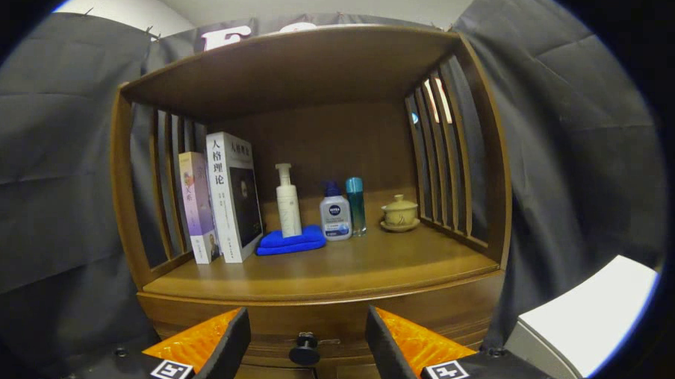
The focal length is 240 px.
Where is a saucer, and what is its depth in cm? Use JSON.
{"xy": [393, 228], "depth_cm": 50.2}
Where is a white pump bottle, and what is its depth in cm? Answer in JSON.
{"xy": [287, 196], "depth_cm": 50.5}
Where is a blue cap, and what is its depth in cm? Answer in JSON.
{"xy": [353, 183], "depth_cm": 50.1}
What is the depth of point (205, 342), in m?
0.09
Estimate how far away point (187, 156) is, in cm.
39.6
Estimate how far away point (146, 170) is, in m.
0.76
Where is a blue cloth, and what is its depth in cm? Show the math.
Pixel: (276, 245)
Edge pixels: (259, 245), (323, 235)
Size in pixels = √((323 − 259)² + (245 − 235)²) = 65 px
Real size ≈ 12.5 cm
Distance = focal length × real size / size in pixels = 240 × 12.5 / 65 = 46.2 cm
